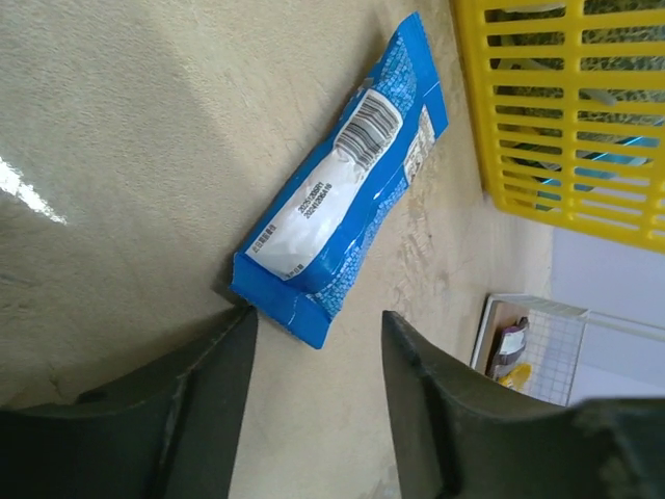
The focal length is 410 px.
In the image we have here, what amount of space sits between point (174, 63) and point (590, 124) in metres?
0.231

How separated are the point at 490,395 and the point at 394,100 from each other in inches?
5.09

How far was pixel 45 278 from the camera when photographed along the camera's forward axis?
0.315 feet

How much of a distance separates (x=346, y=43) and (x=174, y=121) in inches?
3.46

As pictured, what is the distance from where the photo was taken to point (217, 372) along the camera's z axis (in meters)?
0.099

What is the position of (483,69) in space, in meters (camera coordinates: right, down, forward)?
(0.090, -0.114, 0.250)

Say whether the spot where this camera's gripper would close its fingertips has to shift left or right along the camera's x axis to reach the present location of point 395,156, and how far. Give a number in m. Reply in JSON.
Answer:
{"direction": "right", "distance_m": 0.032}

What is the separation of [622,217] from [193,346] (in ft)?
0.965

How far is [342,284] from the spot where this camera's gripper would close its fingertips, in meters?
0.024

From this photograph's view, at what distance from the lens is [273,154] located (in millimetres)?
147

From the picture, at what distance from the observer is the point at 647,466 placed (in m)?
0.030

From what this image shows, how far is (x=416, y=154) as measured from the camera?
0.190 metres

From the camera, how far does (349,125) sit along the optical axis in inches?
6.28

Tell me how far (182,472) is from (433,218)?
0.742ft

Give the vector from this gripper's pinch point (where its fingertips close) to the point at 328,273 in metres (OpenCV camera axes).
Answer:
(0.004, -0.016, 0.010)

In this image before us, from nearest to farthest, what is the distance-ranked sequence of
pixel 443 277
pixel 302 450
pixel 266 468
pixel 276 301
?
pixel 276 301, pixel 266 468, pixel 302 450, pixel 443 277

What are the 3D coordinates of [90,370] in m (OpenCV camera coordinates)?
(-0.067, 0.032, 0.109)

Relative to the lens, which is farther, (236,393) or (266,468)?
(266,468)

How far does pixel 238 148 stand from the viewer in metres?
0.134

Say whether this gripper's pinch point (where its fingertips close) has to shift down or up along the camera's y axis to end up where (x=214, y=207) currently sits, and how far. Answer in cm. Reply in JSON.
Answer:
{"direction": "up", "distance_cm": 3.9}

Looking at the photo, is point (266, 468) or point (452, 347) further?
point (452, 347)

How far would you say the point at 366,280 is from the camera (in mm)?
216

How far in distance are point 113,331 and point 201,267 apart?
0.103 ft

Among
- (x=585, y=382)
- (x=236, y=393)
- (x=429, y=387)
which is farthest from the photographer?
(x=585, y=382)

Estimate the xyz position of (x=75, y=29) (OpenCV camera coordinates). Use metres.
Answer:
(-0.060, -0.051, 0.092)

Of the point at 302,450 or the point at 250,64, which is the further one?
the point at 302,450

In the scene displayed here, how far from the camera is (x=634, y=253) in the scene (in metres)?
0.623
